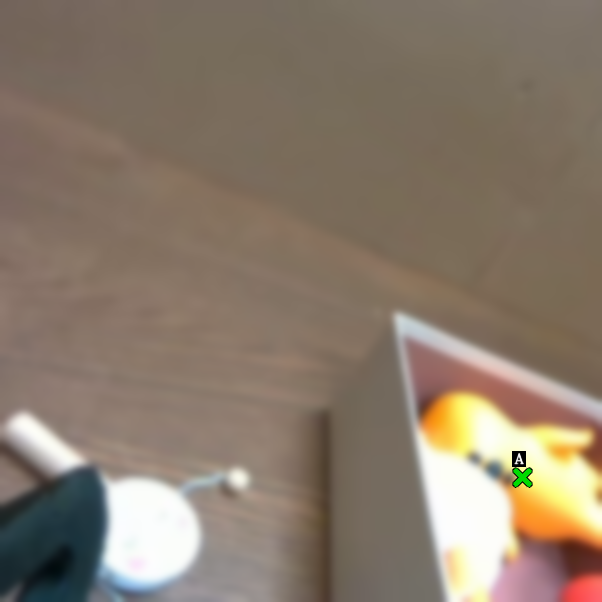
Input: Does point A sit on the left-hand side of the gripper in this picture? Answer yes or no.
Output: no
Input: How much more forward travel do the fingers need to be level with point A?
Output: 0.187 m
